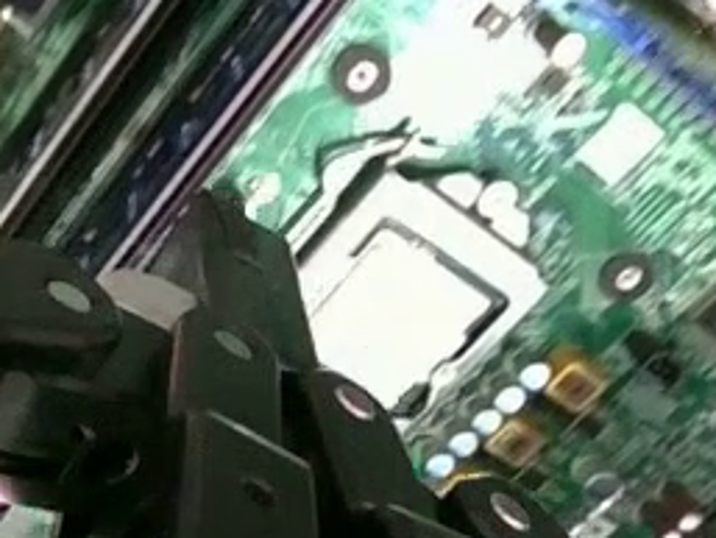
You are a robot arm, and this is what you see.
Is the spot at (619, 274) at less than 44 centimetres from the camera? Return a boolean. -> True
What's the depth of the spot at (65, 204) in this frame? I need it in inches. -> 8.4 inches
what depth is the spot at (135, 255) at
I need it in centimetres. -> 21.9 centimetres
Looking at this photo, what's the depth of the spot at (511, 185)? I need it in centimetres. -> 23.3 centimetres
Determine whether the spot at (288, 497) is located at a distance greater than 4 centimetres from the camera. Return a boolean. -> True
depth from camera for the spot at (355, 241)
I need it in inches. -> 9.1 inches
